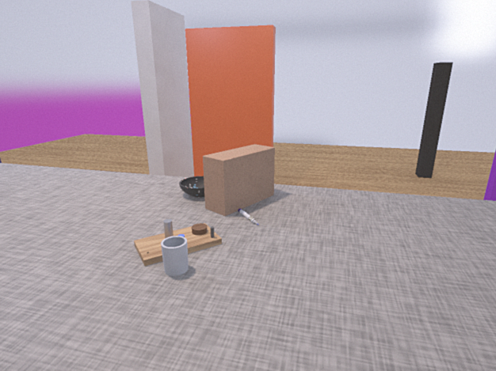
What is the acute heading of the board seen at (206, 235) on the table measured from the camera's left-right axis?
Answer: ~31°
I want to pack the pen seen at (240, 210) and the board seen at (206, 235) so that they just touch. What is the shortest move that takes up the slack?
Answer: ~3.5 inches
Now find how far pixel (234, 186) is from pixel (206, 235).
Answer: ~5.7 inches
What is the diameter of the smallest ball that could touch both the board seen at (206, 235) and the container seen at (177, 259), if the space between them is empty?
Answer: ~0.6 inches
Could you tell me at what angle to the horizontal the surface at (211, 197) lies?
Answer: ~90°
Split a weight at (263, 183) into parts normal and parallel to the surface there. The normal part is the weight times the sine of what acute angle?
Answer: ~0°
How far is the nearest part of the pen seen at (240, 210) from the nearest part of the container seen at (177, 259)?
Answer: ~7.0 inches
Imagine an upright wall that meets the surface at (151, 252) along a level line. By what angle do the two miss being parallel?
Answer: ~90°
